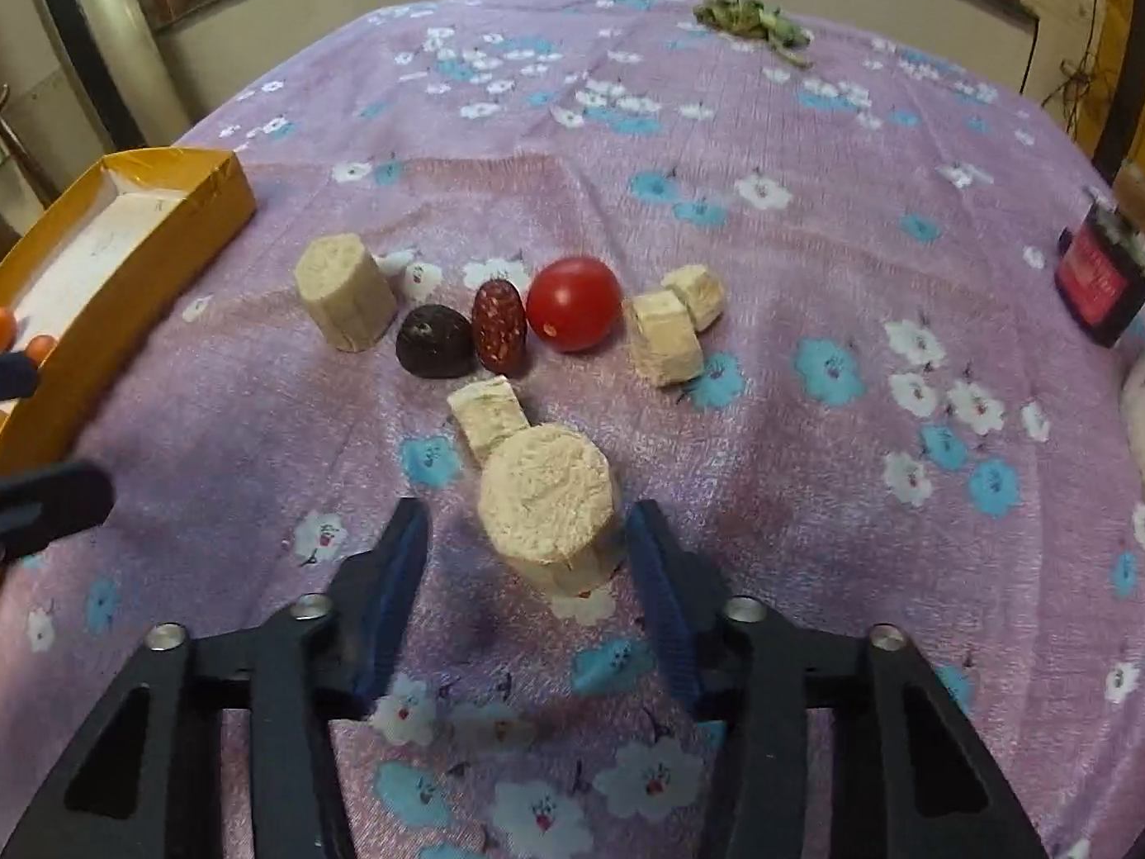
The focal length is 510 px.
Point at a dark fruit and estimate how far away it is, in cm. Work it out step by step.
Pixel: (436, 348)
Edges: (396, 341), (473, 341)
Size in pixels = 473 - 396 = 77 px
Actual size ≈ 2.5 cm
Distance = focal length · actual size / size in pixels = 510 · 2.5 / 77 = 16.6 cm
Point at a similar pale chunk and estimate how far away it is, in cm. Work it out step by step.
Pixel: (546, 482)
Edges: (545, 424), (551, 593)
Size in pixels = √((551 - 545)² + (593 - 424)²) = 169 px
Actual size ≈ 4.1 cm
Distance = focal length · actual size / size in pixels = 510 · 4.1 / 169 = 12.4 cm
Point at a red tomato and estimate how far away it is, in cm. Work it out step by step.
Pixel: (574, 303)
Edges: (539, 336), (608, 268)
Size in pixels = √((608 - 539)² + (336 - 268)²) = 97 px
Actual size ≈ 3.0 cm
Distance = focal length · actual size / size in pixels = 510 · 3.0 / 97 = 15.8 cm
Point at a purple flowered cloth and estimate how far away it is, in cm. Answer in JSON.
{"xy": [899, 438], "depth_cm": 13.0}
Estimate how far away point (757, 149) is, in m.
0.227
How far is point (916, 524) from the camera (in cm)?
11.3
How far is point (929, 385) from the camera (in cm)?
13.7
